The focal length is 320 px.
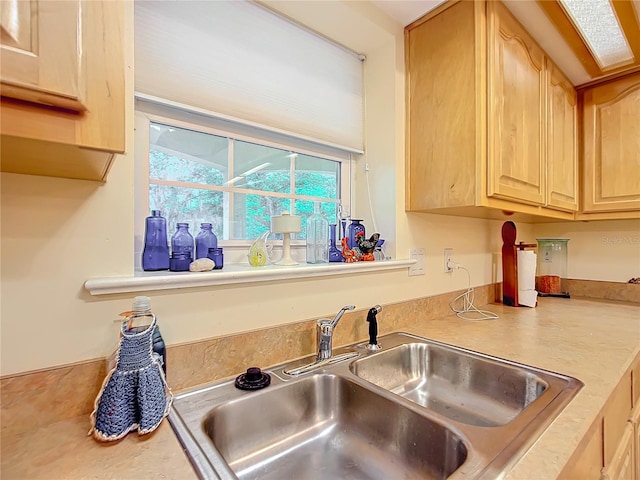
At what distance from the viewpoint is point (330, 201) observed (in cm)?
148

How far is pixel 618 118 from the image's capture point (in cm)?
178

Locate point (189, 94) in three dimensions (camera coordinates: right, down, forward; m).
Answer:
(-0.42, -0.47, 1.02)

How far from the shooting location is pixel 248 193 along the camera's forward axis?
1.20 m

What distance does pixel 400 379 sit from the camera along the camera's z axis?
1.13m

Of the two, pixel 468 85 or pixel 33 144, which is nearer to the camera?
pixel 33 144

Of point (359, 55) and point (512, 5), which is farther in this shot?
point (359, 55)

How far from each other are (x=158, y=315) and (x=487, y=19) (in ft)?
4.95

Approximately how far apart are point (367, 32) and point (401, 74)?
0.23 m

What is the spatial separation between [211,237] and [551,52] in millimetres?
1818

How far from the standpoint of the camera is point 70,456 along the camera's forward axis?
56 centimetres

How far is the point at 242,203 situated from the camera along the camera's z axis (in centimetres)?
120

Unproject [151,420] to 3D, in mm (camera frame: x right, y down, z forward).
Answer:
(-328, 351, 616)

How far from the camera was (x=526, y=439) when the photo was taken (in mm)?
609

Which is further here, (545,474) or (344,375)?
(344,375)

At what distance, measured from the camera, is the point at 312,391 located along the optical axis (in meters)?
0.89

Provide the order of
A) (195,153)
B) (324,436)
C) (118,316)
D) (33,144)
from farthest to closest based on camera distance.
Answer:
(195,153) > (324,436) > (118,316) > (33,144)

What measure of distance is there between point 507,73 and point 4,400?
71.1 inches

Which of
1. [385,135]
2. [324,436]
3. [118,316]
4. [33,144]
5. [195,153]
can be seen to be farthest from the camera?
[385,135]

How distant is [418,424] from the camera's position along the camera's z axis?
718 mm

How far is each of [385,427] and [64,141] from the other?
0.86 meters

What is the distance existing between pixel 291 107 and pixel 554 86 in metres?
1.40

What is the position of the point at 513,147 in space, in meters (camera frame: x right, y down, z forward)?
(0.80, -0.38, 1.31)
